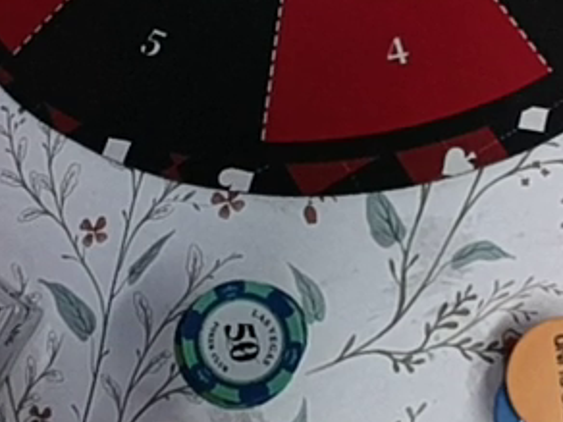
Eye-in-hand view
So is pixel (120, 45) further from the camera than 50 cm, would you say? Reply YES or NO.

NO.

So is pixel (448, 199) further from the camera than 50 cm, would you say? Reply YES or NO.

NO.

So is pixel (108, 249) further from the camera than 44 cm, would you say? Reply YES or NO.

NO.

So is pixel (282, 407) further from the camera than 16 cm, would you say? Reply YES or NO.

YES.

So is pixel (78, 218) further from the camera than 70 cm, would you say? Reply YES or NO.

NO.

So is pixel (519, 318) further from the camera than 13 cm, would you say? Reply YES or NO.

YES.

